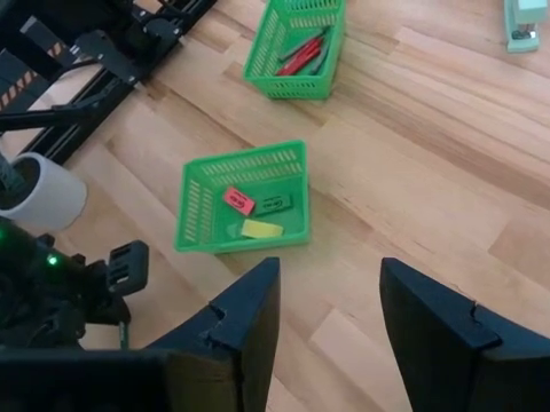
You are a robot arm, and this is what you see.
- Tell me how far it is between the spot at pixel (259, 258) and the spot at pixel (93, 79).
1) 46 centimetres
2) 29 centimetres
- 1
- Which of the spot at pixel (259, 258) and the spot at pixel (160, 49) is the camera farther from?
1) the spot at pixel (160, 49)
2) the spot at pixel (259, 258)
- 1
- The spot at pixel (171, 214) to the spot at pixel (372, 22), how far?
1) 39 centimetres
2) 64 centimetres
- 1
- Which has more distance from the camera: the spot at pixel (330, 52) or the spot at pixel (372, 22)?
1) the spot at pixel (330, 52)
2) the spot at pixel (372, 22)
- 2
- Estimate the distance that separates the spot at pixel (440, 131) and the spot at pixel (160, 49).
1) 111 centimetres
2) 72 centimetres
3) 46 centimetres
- 3
